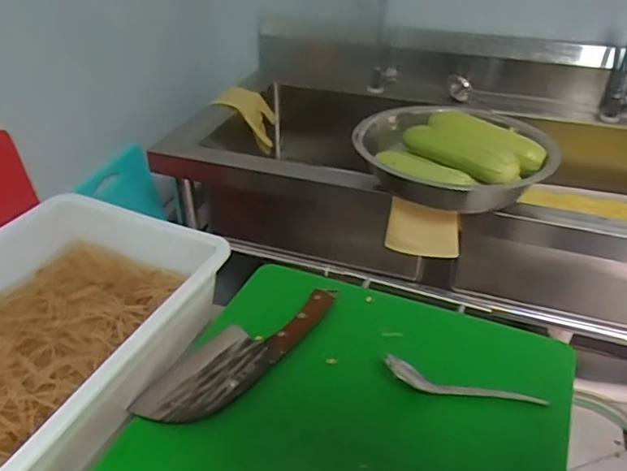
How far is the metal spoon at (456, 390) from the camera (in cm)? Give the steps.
Edge pixels: (383, 359), (546, 406)
Actual size parallel to the image plane: about 17.8 cm
Size in pixels = sqrt((546 - 383)^2 + (406 - 359)^2) = 170 px
Focal length: about 560 px
Distance = focal length * actual size / size in pixels = 560 * 17.8 / 170 = 58.6 cm
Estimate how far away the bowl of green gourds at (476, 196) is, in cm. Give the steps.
Edge pixels: (351, 139), (559, 166)
Actual size parallel to the image plane: about 36.6 cm
Size in pixels = sqrt((559 - 351)^2 + (166 - 139)^2) = 210 px
Distance = focal length * actual size / size in pixels = 560 * 36.6 / 210 = 97.6 cm
